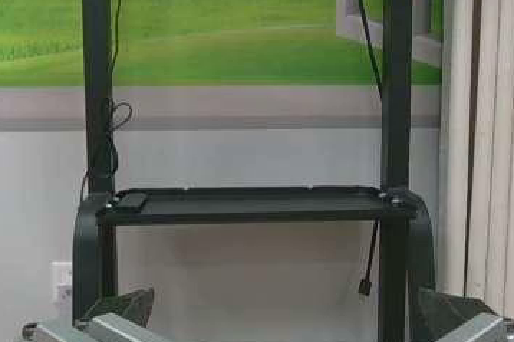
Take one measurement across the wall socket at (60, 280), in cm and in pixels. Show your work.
Actual size: about 8.0 cm
Endpoints: (60, 261), (62, 303)
Apparent size = sqrt((62 - 60)^2 + (303 - 261)^2) = 42 px
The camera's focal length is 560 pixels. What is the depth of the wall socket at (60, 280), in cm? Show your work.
Depth = focal length * actual size / apparent size = 560 * 8.0 / 42 = 106.7 cm
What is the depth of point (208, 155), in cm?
109.0
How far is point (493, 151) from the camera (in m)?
0.982
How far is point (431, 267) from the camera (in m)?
0.892
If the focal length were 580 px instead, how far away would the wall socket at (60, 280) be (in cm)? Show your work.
Depth = focal length * actual size / apparent size = 580 * 8.0 / 42 = 110.5 cm
